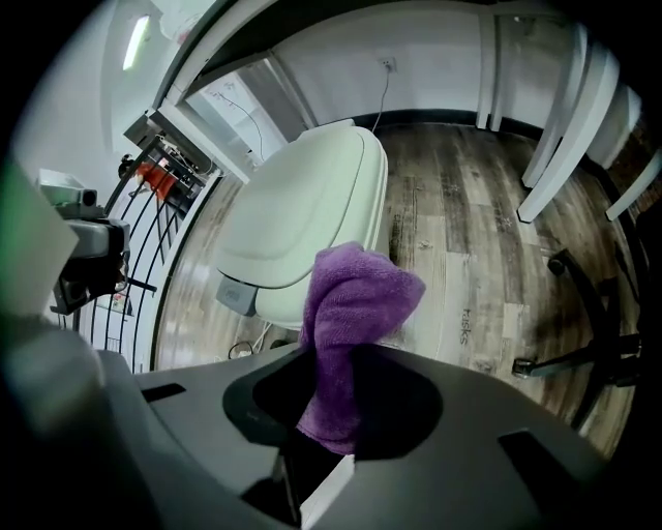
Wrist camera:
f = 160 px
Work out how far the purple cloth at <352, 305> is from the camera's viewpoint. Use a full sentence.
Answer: The z-distance from the camera to the purple cloth at <352, 305> is 0.104m.
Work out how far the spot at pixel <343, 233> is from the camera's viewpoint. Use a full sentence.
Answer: The z-distance from the camera to the spot at pixel <343, 233> is 0.118m.
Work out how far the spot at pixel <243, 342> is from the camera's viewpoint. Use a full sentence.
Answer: The z-distance from the camera to the spot at pixel <243, 342> is 0.613m.
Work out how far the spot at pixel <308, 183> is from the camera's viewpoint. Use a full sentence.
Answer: The z-distance from the camera to the spot at pixel <308, 183> is 0.150m.
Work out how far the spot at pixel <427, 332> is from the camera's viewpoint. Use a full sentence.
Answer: The z-distance from the camera to the spot at pixel <427, 332> is 0.389m.
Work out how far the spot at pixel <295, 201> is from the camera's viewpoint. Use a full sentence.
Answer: The z-distance from the camera to the spot at pixel <295, 201> is 0.146m.
